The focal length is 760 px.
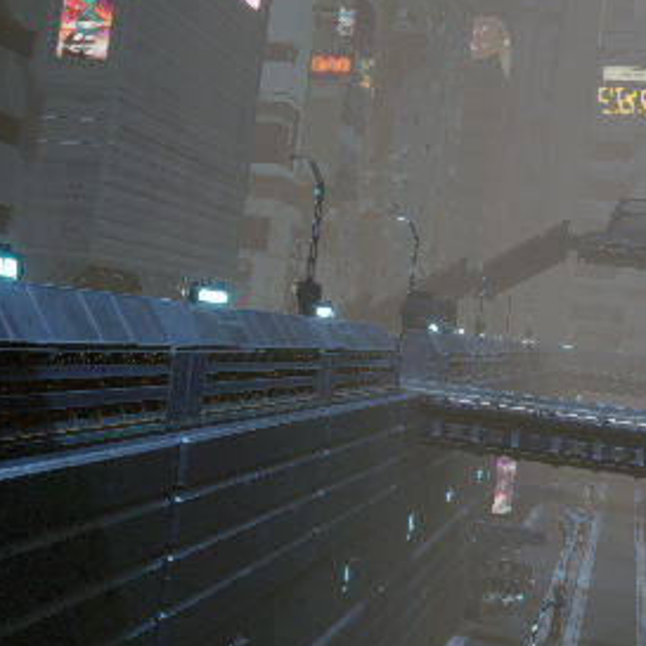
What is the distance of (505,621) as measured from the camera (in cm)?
3731

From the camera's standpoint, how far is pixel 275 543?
53.7 feet

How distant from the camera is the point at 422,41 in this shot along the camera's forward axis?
72.9 metres

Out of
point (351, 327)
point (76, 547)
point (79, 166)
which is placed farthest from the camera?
point (79, 166)

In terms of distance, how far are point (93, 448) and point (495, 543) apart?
29.3 m

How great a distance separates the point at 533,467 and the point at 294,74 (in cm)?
3530

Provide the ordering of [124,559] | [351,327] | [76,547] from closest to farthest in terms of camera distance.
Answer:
[76,547]
[124,559]
[351,327]

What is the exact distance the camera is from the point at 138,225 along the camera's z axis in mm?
29456

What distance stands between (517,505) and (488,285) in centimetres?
1461

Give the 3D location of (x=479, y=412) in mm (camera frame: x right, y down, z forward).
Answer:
(5218, 2943, 24293)

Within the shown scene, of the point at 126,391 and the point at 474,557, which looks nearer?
the point at 126,391

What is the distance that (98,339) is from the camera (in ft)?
38.1

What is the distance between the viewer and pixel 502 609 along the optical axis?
38.9 metres

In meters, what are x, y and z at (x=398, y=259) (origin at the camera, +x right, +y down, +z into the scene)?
(7.86, -6.26, 73.97)

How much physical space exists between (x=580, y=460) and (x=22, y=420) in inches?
702

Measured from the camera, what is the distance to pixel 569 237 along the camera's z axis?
46599 millimetres

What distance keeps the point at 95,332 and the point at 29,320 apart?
1.14 meters

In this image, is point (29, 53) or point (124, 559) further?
point (29, 53)

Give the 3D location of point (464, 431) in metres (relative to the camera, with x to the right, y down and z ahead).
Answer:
(4.82, 3.61, 24.71)

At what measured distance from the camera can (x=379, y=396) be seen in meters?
22.8

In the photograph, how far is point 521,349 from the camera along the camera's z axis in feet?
166

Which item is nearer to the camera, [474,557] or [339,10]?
[474,557]

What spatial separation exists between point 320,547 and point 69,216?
601 inches
